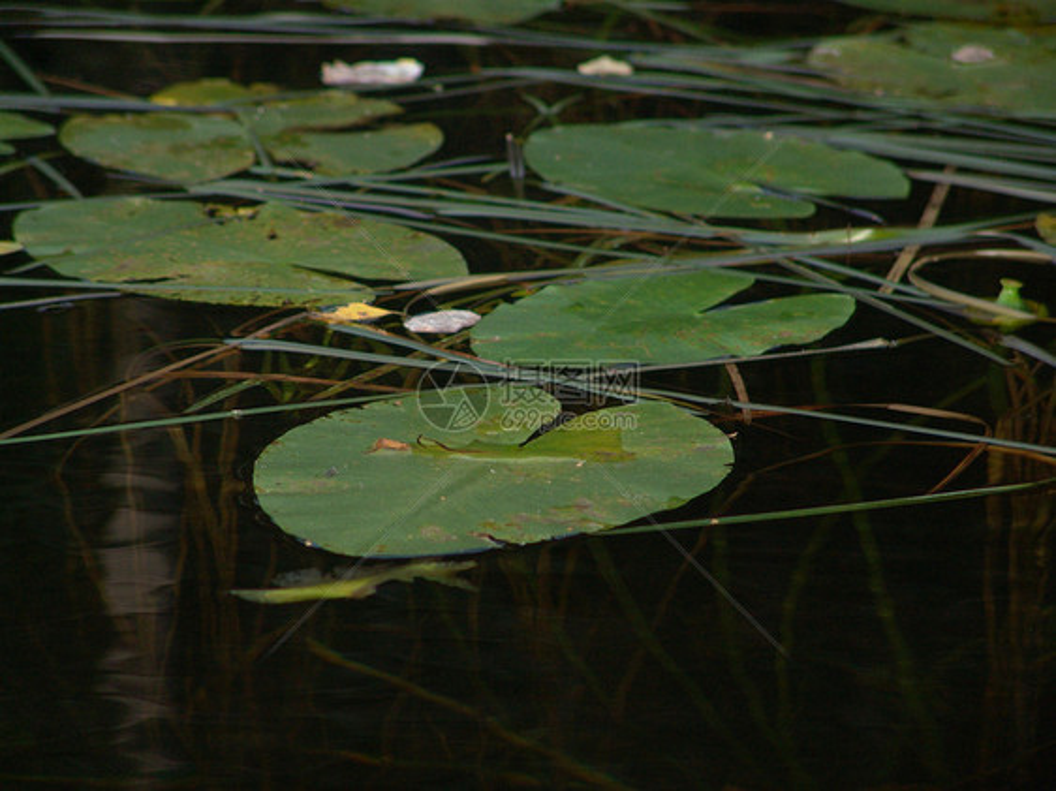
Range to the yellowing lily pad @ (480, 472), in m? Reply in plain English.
The z-distance from the camera to the yellowing lily pad @ (480, 472) is 0.717 metres.
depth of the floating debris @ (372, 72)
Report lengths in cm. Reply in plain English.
The distance between the lens and the floating debris @ (372, 72) is 129.2 centimetres.
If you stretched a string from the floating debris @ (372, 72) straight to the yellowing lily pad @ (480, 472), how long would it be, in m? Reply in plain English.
The 3D distance between the floating debris @ (372, 72) and the yellowing lily pad @ (480, 472) comes to 0.654 metres.
